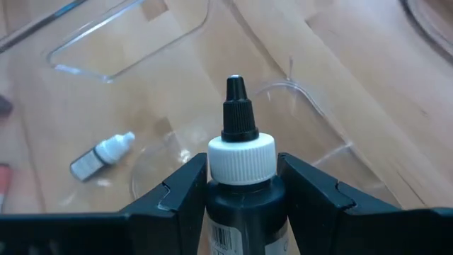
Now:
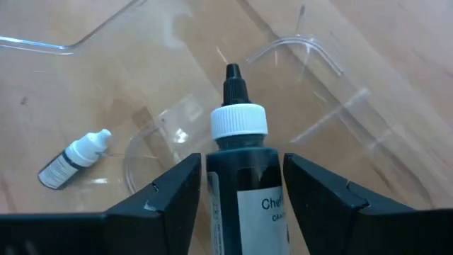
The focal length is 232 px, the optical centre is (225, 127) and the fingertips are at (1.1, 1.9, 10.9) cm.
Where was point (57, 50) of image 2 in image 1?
[101, 79]
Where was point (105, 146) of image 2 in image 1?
[128, 147]
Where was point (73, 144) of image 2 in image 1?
[102, 143]
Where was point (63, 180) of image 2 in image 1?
[90, 172]
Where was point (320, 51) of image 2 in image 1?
[306, 94]
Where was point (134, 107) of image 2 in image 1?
[156, 116]
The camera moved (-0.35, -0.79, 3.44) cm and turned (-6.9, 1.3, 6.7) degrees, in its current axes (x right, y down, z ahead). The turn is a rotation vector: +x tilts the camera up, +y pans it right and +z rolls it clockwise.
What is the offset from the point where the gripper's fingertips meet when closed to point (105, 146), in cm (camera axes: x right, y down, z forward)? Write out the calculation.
In image 1: (128, 147)
Lens distortion: small
Without the rotation = (128, 147) rotated by (6.9, -1.3, -6.7) degrees = (124, 131)
Shift in x = 124 - 105 = 19 px
Pixels from centre = 124 - 225 = -101 px
Depth = (focal length · move right - pixels from centre · move ahead) / shift = (232 · (-0.35) - (-101) · 3.44) / 19 = (-81.2 - (-347.44)) / 19 = 266.24 / 19 = 14.0 cm
Right of the camera = (x - centre x) · depth / focal length = (105 - 225) · 14.0 / 232 = -7.2 cm
Down from the camera = (y - centre y) · depth / focal length = (146 - 127) · 14.0 / 232 = 1.1 cm
Offset = (right, down, depth) - fingertips = (-7.2, 1.1, 14.0) - (1.1, 1.9, 10.9) = (-8.3, -0.8, 3.1) cm
Would closing now pinch that exact spot? no
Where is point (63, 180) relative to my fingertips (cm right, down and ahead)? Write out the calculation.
In image 1: (90, 172)
Lens distortion: small
Without the rotation = (90, 172) rotated by (6.9, -1.3, -6.7) degrees = (90, 160)
Shift in x = 90 - 63 = 27 px
Pixels from centre = 90 - 225 = -135 px
Depth = (focal length · move right - pixels from centre · move ahead) / shift = (232 · (-0.35) - (-135) · 3.44) / 27 = (-81.2 - (-464.4)) / 27 = 383.2 / 27 = 14.2 cm
Right of the camera ≈ -10.1 cm
Down from the camera ≈ 3.3 cm
Offset = (right, down, depth) - fingertips = (-10.1, 3.3, 14.2) - (1.1, 1.9, 10.9) = (-11.2, 1.4, 3.3) cm
Would closing now pinch that exact spot? no
